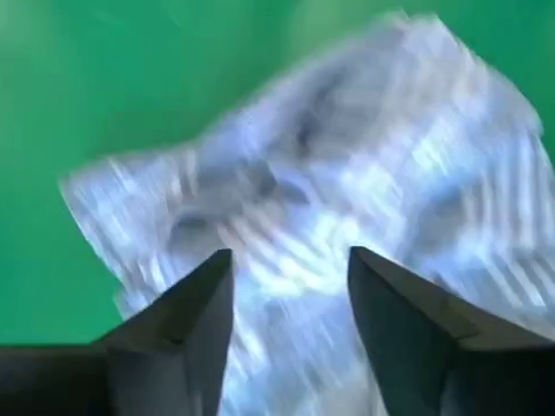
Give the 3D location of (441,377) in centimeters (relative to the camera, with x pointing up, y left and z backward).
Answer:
(-2.8, -2.7, -6.4)

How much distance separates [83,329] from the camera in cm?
34.7

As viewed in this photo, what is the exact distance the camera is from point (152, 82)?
1.305ft

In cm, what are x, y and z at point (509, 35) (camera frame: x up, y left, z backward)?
(19.2, -25.6, -42.9)

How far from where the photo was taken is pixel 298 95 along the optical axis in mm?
354

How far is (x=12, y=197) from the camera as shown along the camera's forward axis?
0.367 m

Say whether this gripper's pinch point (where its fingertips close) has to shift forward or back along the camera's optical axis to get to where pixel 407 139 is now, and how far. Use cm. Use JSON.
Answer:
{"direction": "forward", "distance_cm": 20.0}

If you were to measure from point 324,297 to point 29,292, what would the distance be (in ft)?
0.933

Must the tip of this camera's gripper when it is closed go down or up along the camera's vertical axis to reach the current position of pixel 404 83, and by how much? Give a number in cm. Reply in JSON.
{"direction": "up", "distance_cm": 12.3}

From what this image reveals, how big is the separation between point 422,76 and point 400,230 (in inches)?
5.10

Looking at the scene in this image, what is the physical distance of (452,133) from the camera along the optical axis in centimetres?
31.5

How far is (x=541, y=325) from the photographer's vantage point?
0.351 meters

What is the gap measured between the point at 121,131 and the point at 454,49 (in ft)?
1.061

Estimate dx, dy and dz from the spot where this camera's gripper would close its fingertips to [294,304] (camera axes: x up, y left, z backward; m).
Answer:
(-0.069, -0.011, -0.233)

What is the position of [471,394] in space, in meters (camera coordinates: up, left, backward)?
(-0.028, -0.029, -0.057)

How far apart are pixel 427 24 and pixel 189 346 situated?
356mm

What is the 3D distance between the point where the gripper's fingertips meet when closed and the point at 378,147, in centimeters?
22.2

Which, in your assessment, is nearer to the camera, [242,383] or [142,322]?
[142,322]

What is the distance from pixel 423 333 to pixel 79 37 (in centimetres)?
46.8

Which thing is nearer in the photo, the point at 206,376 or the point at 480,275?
the point at 206,376

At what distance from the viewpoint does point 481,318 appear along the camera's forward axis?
70 millimetres

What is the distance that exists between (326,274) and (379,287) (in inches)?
9.08

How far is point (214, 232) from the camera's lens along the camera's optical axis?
0.326 m

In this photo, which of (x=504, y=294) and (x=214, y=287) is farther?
(x=504, y=294)

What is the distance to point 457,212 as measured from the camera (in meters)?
0.338
